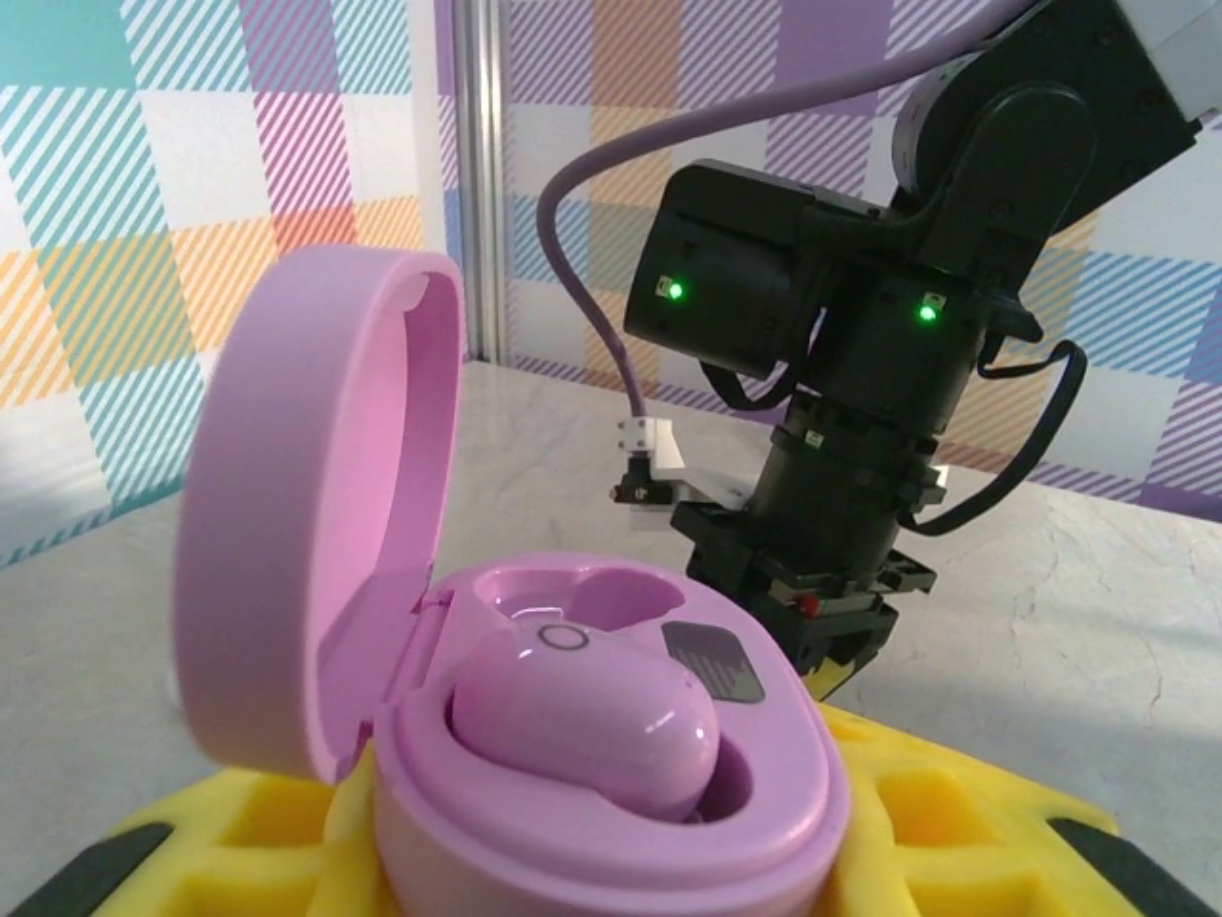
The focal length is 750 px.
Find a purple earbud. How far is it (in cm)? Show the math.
Position in the image: (562, 702)
Endpoints: (463, 665), (717, 756)
Span in the image = sqrt((717 - 463)**2 + (756 - 665)**2) = 270 px
Physical span ~ 2.2 cm
Depth = focal length * physical span / span in the image = 750 * 2.2 / 270 = 6.1 cm
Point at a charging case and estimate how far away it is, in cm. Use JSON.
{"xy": [287, 688], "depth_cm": 5.0}
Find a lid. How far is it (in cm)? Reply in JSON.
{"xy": [325, 440], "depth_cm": 4.6}
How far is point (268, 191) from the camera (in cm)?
57.8
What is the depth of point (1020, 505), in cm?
54.1
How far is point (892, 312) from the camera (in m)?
0.25
